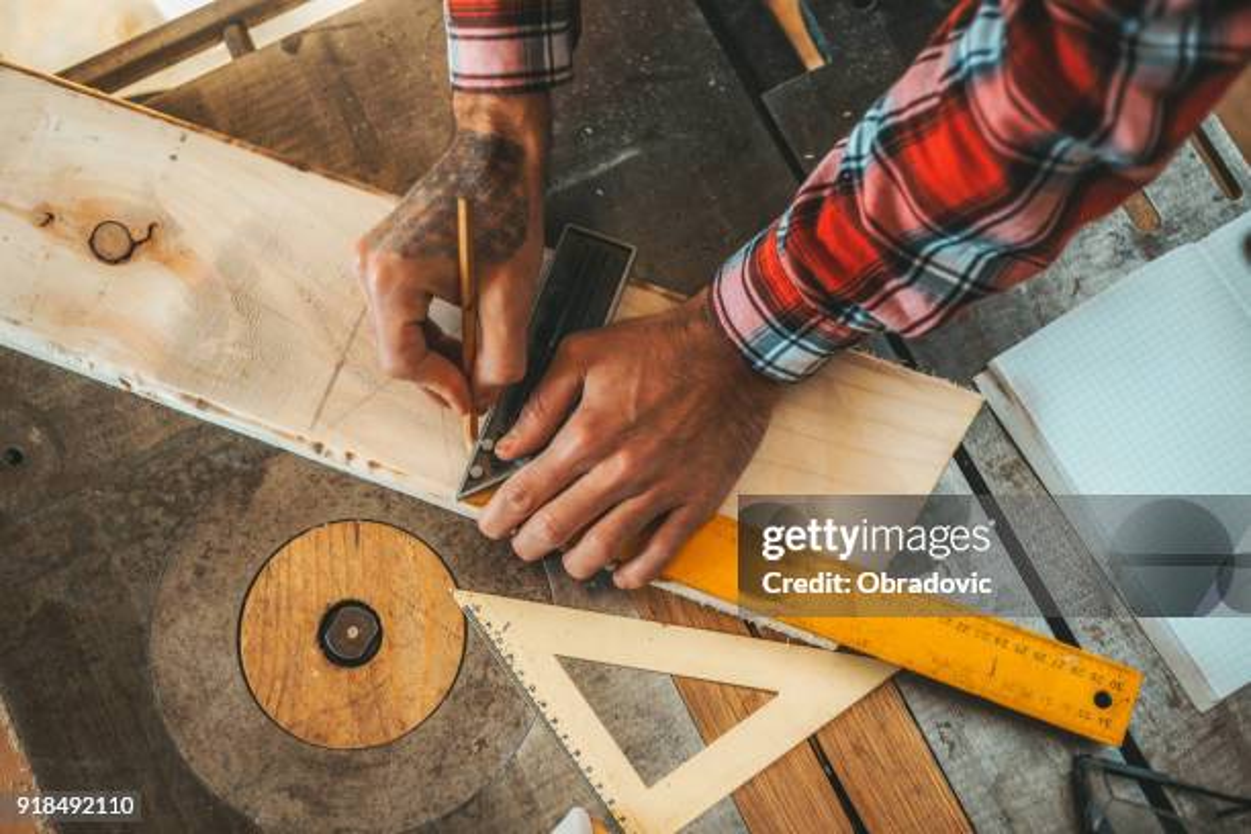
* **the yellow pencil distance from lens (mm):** 633
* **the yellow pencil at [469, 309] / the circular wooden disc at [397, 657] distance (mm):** 221
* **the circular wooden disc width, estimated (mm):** 130
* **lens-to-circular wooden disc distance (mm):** 722
